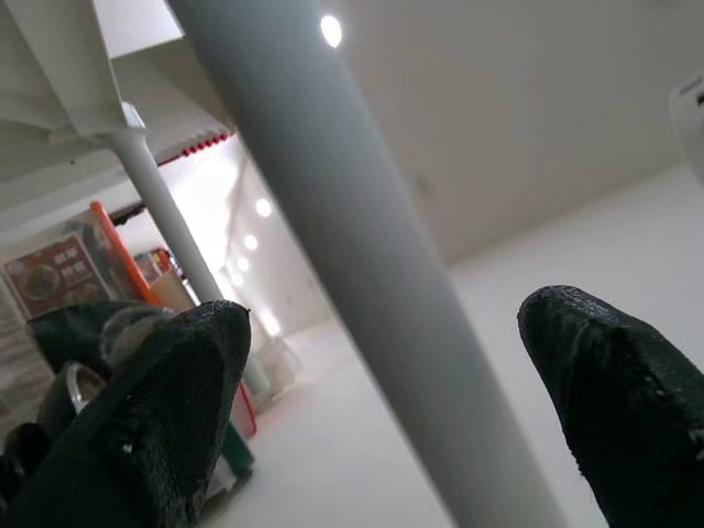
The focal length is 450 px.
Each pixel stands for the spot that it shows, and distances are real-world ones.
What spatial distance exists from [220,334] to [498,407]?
7.0cm

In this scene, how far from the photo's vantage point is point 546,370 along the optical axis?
0.090 meters

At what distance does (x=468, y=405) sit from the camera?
0.106m

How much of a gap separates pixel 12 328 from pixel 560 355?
1.253m

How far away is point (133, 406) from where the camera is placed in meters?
0.062

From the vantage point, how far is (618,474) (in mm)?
69

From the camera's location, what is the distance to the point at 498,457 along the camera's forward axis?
10.9 cm

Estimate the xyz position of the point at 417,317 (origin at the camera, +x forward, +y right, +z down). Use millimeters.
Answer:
(103, 15, 13)

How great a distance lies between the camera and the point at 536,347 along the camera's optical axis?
0.095 meters

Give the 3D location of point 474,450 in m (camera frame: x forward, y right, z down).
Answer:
(0.108, 0.029, 0.046)

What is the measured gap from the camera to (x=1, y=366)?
99.7 centimetres

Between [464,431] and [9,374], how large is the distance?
1213 millimetres

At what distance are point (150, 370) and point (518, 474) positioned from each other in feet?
0.303

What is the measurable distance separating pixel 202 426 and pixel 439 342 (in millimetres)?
54

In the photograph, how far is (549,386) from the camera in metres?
0.089

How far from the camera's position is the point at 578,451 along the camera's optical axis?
0.080m

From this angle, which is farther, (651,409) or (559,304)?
(559,304)

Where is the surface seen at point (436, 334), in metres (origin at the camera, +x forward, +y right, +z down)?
(0.104, 0.019, 0.017)

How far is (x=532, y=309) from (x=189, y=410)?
7.1 centimetres
